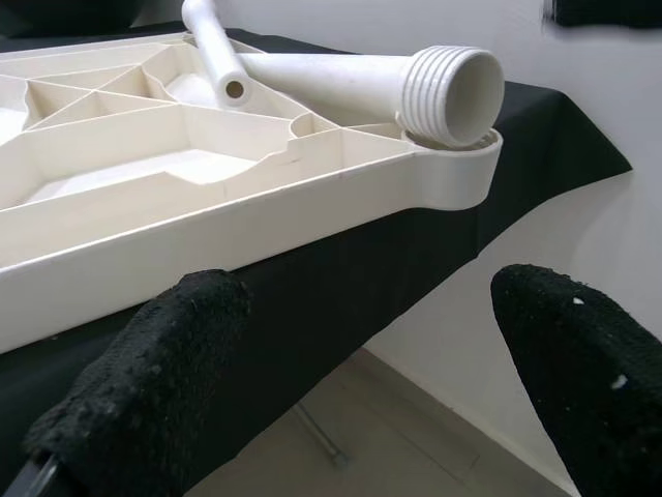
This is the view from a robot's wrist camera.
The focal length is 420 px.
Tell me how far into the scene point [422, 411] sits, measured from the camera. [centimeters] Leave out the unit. 86.6
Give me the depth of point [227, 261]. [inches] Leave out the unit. 7.4
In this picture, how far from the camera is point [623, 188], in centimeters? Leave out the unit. 42.8
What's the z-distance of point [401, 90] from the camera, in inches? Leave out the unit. 9.0
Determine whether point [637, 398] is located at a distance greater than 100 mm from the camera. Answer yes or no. No
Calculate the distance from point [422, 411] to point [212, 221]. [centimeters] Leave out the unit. 81.2
